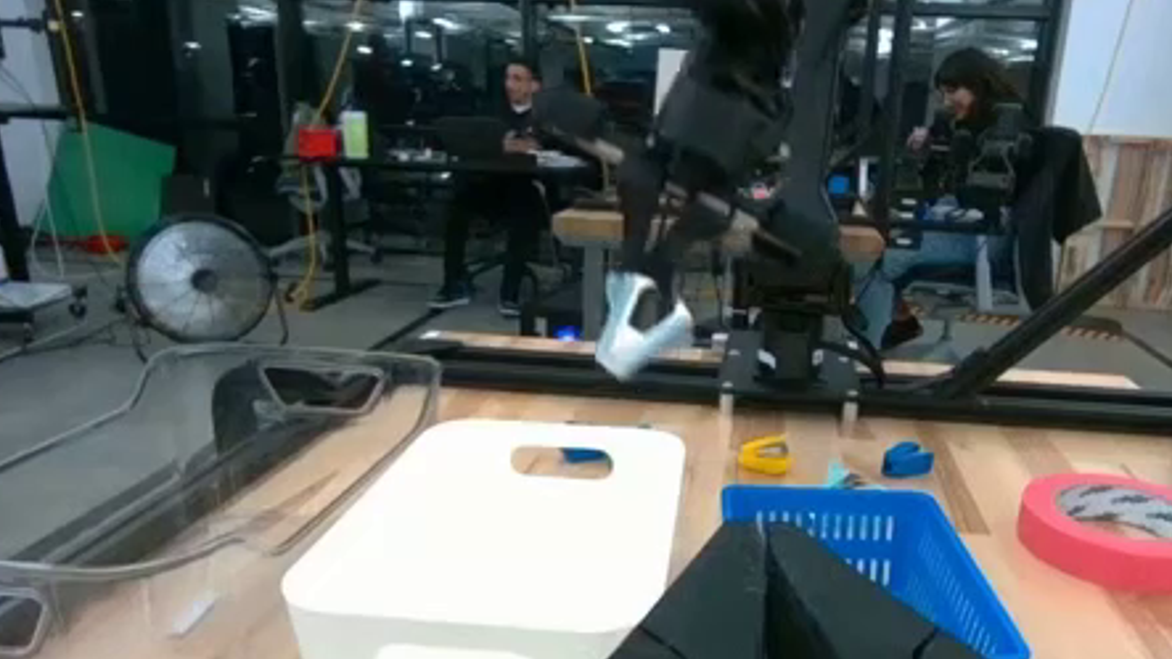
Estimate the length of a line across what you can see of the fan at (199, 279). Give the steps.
Actual span ≈ 56.6 cm
Edge pixels: (128, 279), (273, 279)
Apparent span = 273 − 128 = 145 px
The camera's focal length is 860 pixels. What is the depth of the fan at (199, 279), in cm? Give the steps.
Distance from the camera = focal length × actual span ÷ apparent span = 860 × 56.6 ÷ 145 = 335.7 cm
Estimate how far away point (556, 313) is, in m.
2.87
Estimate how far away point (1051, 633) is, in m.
0.45
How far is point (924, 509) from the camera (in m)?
0.46
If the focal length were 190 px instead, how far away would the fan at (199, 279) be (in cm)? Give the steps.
Distance from the camera = focal length × actual span ÷ apparent span = 190 × 56.6 ÷ 145 = 74.2 cm
